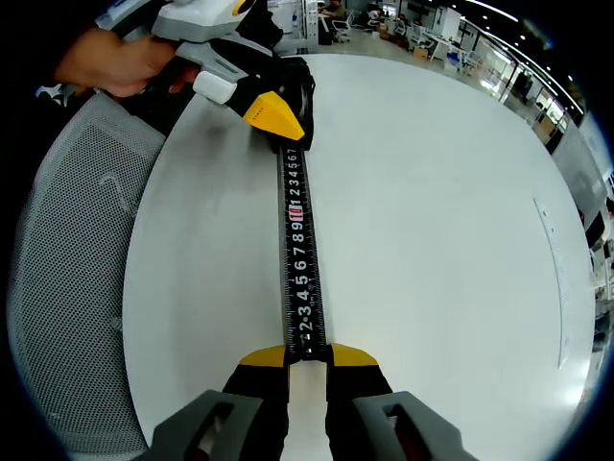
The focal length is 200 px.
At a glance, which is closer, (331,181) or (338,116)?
(331,181)

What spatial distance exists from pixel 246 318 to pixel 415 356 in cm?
12.7

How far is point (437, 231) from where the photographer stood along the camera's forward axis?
0.488 ft

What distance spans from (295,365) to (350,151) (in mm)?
188

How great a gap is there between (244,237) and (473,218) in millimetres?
214

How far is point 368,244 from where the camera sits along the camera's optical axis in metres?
0.148

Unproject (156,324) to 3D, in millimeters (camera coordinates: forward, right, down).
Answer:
(130, -134, 70)

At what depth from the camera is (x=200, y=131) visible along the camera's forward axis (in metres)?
0.208

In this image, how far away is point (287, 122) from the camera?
0.141m

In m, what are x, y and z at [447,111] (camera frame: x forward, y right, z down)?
(0.214, 0.217, -0.208)

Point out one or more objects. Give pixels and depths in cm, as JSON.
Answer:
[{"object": "case", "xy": [293, 82], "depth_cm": 13.9}, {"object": "numbered blade", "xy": [300, 258], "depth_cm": 12.8}]

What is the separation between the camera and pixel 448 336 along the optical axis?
12.0cm

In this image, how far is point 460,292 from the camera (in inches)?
5.15

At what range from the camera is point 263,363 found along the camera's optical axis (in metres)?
0.078

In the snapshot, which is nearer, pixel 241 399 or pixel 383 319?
pixel 241 399

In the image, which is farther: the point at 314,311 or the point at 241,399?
the point at 314,311

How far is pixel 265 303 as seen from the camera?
5.35 inches

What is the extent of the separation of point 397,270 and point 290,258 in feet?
0.260
